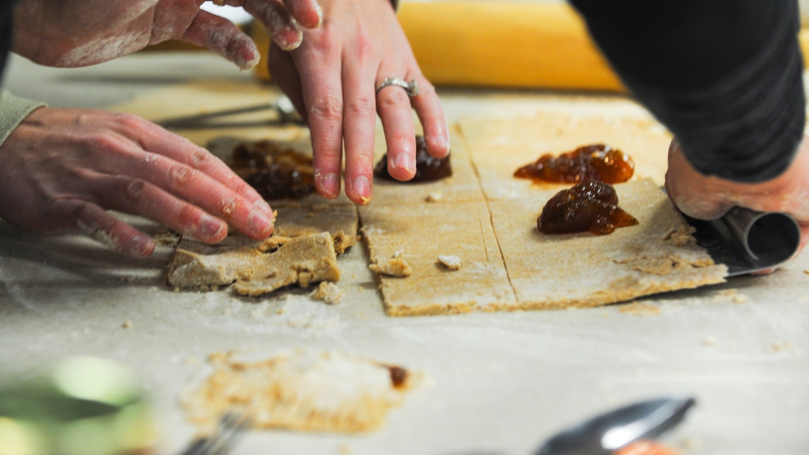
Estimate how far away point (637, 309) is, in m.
1.103
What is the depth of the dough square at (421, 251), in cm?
115.6
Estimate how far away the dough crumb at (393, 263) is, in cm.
113.7
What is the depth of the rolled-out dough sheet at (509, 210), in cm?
115.1
